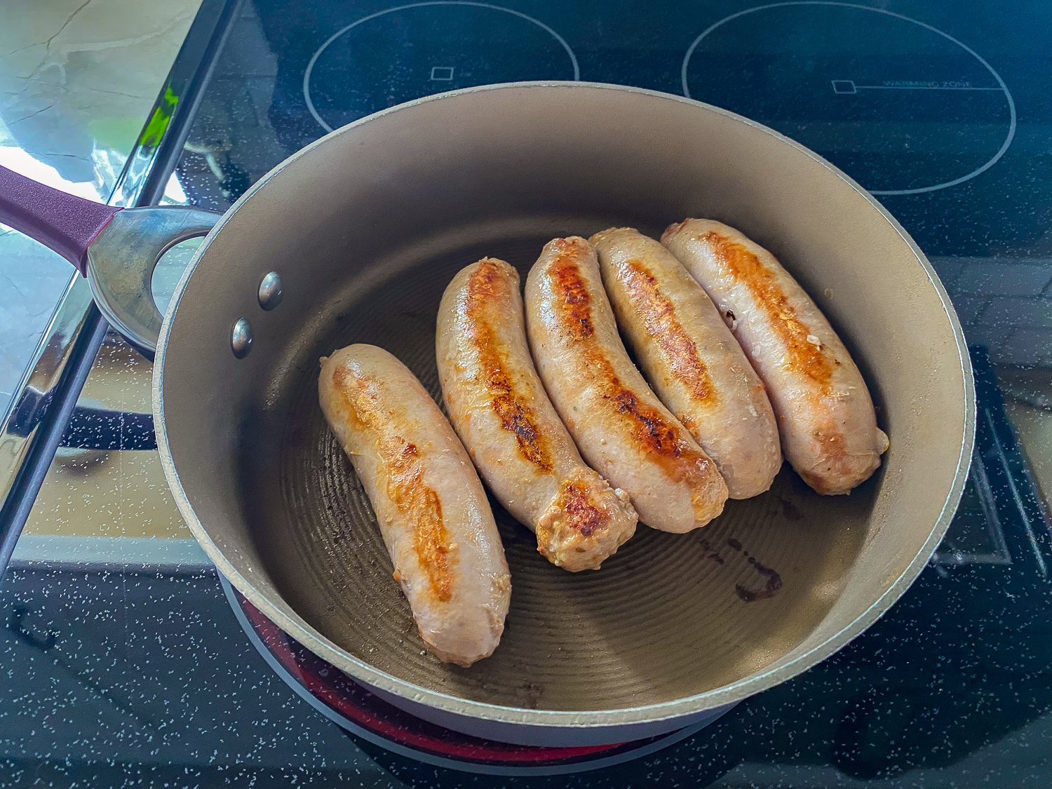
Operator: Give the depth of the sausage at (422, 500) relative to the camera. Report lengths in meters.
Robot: 0.341
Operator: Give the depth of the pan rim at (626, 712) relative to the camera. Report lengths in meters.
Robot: 0.271
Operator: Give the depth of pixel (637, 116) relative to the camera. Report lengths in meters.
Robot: 0.429
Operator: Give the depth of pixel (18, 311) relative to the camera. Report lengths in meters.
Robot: 0.494
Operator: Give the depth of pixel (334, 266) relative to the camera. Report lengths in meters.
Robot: 0.446
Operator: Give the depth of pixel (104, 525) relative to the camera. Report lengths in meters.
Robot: 0.377
